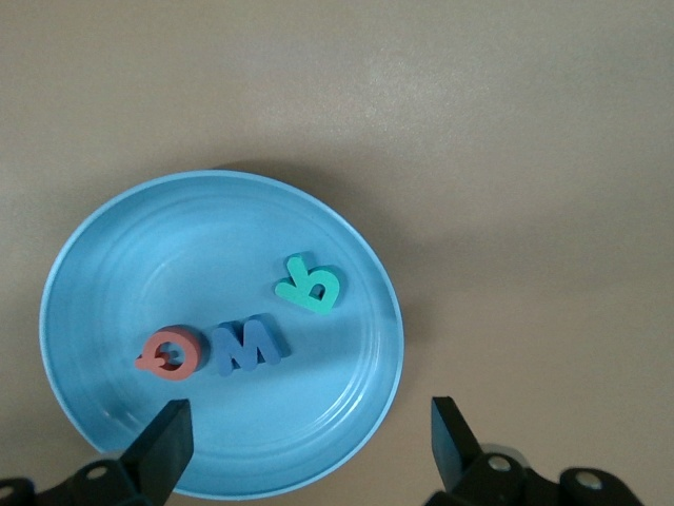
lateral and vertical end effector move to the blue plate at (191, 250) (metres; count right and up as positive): [-0.073, +0.054]
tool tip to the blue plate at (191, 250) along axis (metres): 0.076
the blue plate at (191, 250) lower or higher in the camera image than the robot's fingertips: higher
